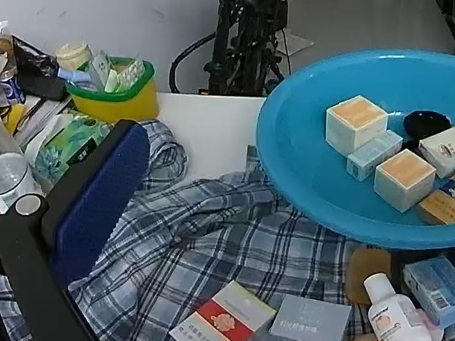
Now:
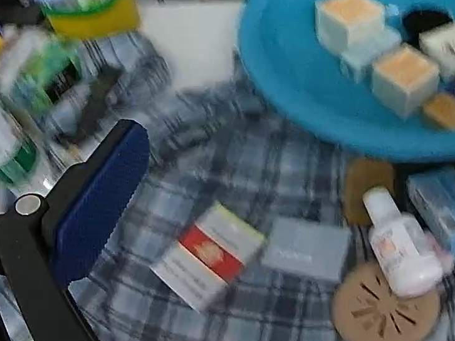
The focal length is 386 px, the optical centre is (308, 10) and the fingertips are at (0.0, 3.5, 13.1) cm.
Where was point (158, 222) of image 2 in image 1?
[176, 294]
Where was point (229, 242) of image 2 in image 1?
[241, 313]
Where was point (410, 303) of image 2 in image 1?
out of view
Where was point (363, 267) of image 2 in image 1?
[361, 338]
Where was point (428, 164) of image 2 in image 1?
[422, 252]
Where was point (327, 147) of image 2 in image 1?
[332, 238]
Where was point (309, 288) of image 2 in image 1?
out of view
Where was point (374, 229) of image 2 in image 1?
[372, 307]
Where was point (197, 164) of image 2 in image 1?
[213, 246]
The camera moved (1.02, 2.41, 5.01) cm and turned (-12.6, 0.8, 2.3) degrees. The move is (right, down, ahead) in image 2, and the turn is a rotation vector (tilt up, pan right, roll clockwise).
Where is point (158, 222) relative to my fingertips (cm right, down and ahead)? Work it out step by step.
Same point in image 1: (176, 294)
Lens distortion: too large to triangulate
Estimated depth: about 29.4 cm
Right of the camera: about -13.6 cm
Down from the camera: about 19.3 cm
From the fingertips = (right, down, depth) - fingertips = (-13.6, 19.3, 29.4) - (0.0, 3.5, 13.1) = (-13.6, 15.8, 16.3) cm
Is that point where the fingertips would close? no
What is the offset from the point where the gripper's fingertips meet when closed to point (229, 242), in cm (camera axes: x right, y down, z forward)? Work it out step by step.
Same point in image 1: (241, 313)
Lens distortion: too large to triangulate
Estimated depth: about 26.6 cm
Right of the camera: about -6.3 cm
Down from the camera: about 18.6 cm
From the fingertips = (right, down, depth) - fingertips = (-6.3, 18.6, 26.6) - (0.0, 3.5, 13.1) = (-6.3, 15.1, 13.5) cm
Is that point where the fingertips would close? no
